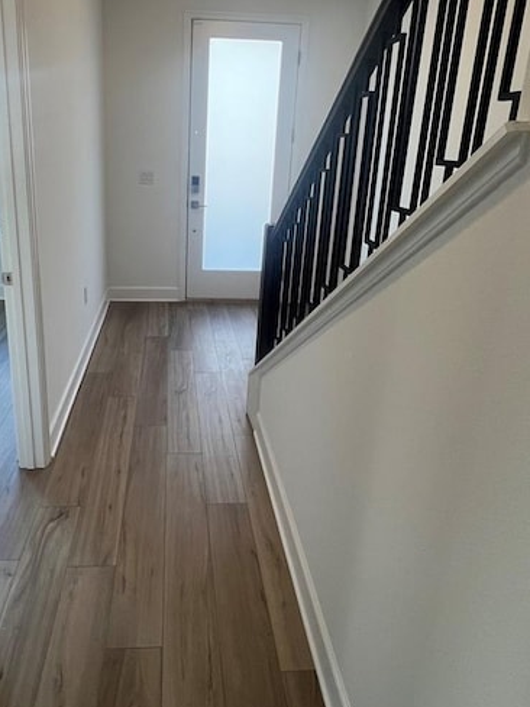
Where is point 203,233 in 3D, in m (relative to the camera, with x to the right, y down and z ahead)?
(-0.54, -1.06, 4.14)

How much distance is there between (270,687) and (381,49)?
174cm

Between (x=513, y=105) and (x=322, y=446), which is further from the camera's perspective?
(x=322, y=446)

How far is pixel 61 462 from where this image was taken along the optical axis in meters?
2.27

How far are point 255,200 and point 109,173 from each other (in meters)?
1.25

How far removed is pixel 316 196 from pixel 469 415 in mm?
1152

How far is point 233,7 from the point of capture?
3.36m

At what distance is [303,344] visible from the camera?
1857mm

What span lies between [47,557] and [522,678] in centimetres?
157

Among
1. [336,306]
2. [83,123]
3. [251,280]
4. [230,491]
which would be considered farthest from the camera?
[251,280]

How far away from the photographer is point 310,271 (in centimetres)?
189

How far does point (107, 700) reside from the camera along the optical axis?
4.80 ft

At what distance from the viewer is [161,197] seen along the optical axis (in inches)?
155

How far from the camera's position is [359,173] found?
138cm

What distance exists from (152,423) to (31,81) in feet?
5.63

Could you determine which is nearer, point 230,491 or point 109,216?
point 230,491

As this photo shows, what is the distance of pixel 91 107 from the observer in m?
3.01

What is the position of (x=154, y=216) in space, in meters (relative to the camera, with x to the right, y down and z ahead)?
(-0.95, -1.18, 3.98)

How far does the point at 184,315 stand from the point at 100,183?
1254 mm

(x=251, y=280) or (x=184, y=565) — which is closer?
(x=184, y=565)

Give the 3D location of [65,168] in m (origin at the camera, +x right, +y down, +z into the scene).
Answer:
(-1.05, -0.97, 2.37)

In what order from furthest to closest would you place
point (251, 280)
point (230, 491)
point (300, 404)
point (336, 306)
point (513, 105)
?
point (251, 280)
point (230, 491)
point (300, 404)
point (336, 306)
point (513, 105)

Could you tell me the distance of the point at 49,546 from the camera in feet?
6.14
